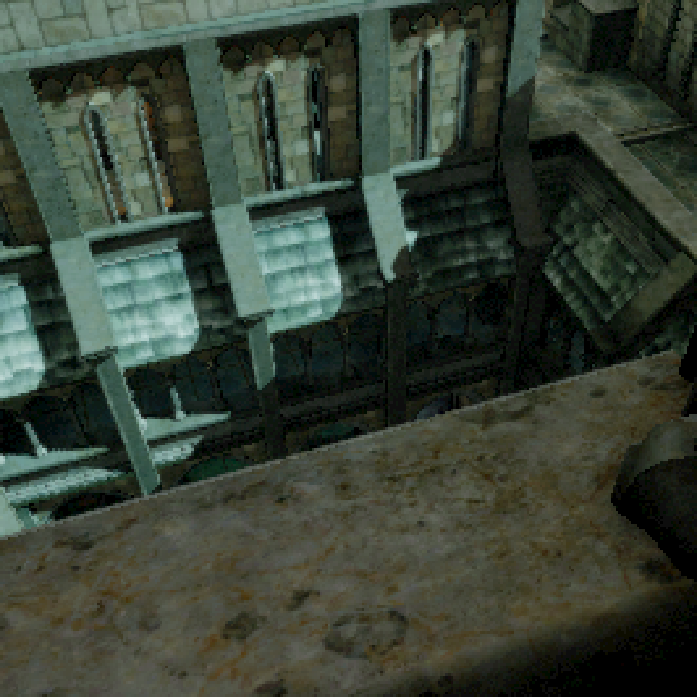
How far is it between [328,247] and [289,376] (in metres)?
4.59

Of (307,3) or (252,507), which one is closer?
(252,507)

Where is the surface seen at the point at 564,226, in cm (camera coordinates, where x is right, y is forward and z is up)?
(499, 1943, 271)

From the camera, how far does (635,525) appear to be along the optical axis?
1504mm

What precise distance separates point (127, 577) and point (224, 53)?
50.5 ft

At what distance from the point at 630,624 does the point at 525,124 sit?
18337mm

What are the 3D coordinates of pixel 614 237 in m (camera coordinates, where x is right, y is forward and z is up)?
(5.78, 18.24, 2.33)

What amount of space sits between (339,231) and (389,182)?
1509 mm

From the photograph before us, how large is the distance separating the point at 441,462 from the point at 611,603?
0.46 meters

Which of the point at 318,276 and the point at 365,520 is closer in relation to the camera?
the point at 365,520

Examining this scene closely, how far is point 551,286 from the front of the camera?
19.4 m

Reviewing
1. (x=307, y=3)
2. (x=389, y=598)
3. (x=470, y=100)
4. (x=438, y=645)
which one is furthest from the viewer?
(x=470, y=100)

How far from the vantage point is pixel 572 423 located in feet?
5.77

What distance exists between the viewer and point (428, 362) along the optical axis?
2085cm

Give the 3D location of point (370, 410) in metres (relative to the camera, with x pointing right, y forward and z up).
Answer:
(0.61, 21.21, -1.63)

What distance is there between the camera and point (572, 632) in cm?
132

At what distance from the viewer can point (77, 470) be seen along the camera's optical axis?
64.3ft

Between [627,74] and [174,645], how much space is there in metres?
23.5

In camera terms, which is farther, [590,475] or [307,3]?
[307,3]

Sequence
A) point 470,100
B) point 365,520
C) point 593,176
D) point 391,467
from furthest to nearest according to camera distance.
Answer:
point 593,176 > point 470,100 > point 391,467 > point 365,520

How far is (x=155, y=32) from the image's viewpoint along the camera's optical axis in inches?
590

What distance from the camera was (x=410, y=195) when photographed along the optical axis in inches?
751

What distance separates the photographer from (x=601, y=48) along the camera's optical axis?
22.1 meters
